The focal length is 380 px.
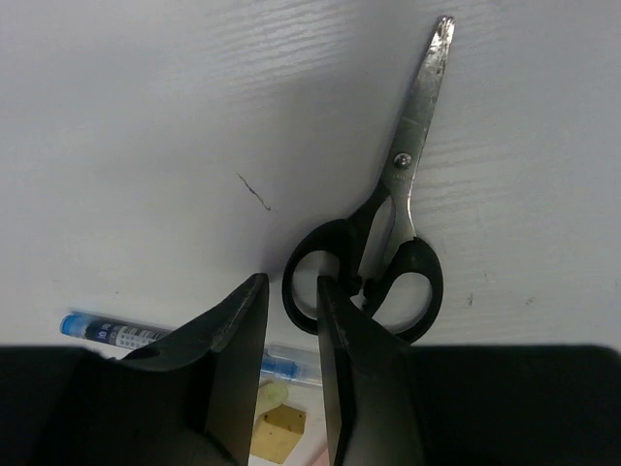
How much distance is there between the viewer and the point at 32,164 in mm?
139

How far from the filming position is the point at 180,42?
110mm

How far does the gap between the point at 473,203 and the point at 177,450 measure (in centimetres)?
10.8

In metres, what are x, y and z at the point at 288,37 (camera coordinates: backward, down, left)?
(-0.106, -0.057, 0.005)

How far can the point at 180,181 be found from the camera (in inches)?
5.28

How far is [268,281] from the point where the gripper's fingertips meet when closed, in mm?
10

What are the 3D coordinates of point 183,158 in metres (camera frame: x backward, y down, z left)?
(-0.130, -0.027, 0.042)

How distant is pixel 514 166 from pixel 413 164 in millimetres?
30

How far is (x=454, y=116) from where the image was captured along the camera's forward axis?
0.362 feet

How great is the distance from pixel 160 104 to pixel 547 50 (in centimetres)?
11.3

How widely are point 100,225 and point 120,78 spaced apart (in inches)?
2.36

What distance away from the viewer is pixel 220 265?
0.496 ft

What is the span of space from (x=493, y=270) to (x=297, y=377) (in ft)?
0.317

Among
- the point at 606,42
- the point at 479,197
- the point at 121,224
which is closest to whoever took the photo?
the point at 606,42

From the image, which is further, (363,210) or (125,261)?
(125,261)

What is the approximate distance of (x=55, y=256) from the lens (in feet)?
0.531

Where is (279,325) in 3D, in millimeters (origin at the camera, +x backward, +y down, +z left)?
(-164, 37, 12)

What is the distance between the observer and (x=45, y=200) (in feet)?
0.482

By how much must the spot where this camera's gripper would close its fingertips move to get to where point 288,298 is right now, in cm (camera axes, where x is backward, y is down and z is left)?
(-0.3, 0.7, 0.2)

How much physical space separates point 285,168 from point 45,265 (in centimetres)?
12.0

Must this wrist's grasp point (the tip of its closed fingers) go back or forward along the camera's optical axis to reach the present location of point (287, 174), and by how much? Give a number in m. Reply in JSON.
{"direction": "back", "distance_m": 0.022}

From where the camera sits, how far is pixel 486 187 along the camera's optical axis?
0.120m

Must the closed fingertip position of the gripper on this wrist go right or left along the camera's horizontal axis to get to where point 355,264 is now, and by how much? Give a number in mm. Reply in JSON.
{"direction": "right", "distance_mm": 23}

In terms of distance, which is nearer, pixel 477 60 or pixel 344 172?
pixel 477 60

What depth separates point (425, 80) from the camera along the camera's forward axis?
106 mm

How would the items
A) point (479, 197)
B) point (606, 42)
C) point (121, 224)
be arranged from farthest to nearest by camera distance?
point (121, 224), point (479, 197), point (606, 42)
